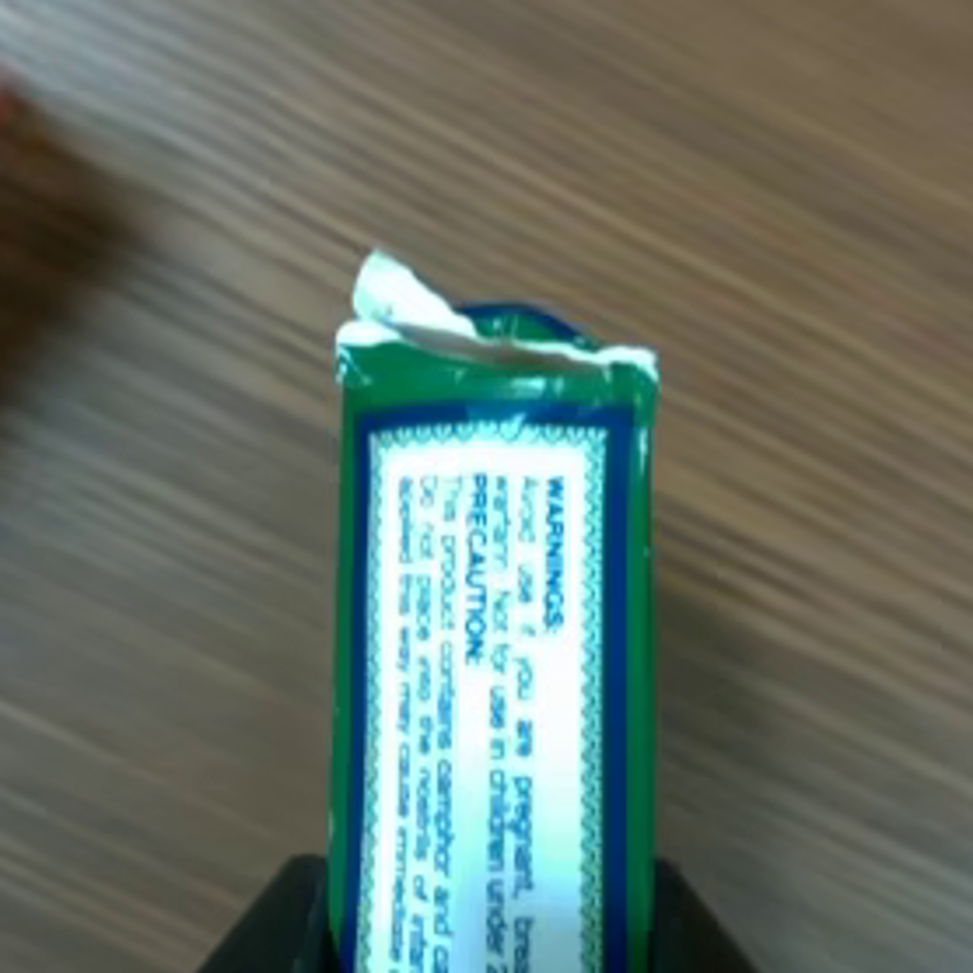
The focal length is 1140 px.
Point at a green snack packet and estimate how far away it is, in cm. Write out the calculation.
Location: (498, 607)
Edges: (338, 690), (653, 693)
Size in the image = √((653 − 338)² + (693 − 690)²) = 315 px
True size ≈ 2.2 cm
Distance from the camera = focal length × true size / size in the image = 1140 × 2.2 / 315 = 8.0 cm
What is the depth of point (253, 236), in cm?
13.7
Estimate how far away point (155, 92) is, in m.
0.137
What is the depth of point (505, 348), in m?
0.079
